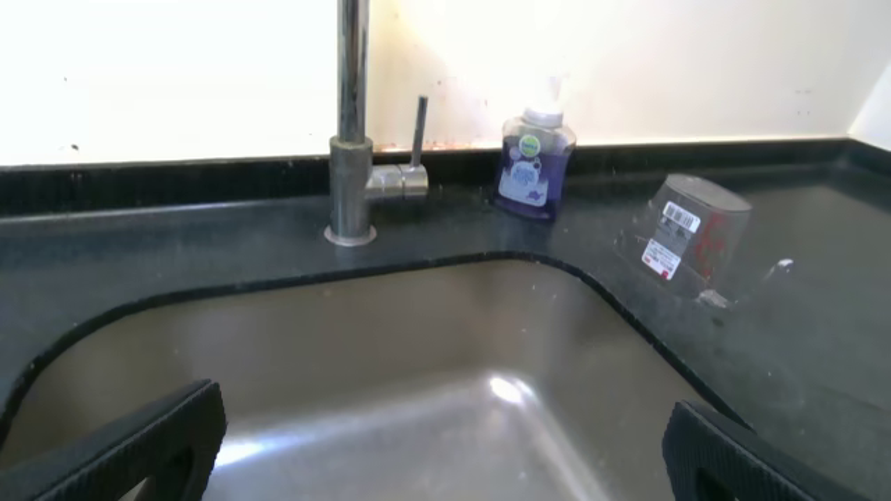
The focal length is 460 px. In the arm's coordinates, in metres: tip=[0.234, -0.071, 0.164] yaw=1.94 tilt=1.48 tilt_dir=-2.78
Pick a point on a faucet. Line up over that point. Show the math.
Faucet: pixel (348, 125)
Going straight down, the gripper lands: below the image
Error right in the image ~ -0.088 m
Error up in the image ~ 0.337 m
Image right, in the arm's axes = (cos(yaw), sin(yaw)) = (cos(1.94), sin(1.94)) = (-0.361, 0.933)
Image up, in the arm's axes = (-sin(yaw), cos(yaw)) = (-0.933, -0.361)
Move = error right * image right + error up * image up = -0.088 * (-0.361, 0.933) + 0.337 * (-0.933, -0.361) = (-0.283, -0.204) m
New position = tip + move = (0.234, -0.071) + (-0.283, -0.204) = (-0.049, -0.275) m
Length of the move = sqrt((-0.283)**2 + (-0.204)**2) = 0.349 m
Lined up to begin with (within 0.02 m)? 0.349 >= 0.02, so no
